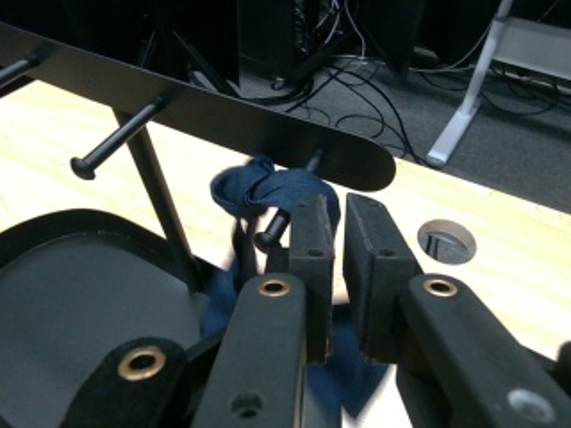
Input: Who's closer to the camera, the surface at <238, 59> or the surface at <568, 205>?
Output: surface at <568, 205>
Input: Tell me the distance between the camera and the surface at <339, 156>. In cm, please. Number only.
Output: 12.8
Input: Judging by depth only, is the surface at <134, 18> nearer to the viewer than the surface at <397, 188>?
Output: no
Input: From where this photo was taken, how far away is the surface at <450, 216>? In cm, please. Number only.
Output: 34.5
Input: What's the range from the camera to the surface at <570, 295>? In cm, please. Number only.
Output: 28.8
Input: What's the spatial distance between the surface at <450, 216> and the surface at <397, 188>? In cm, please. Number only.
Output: 5.6
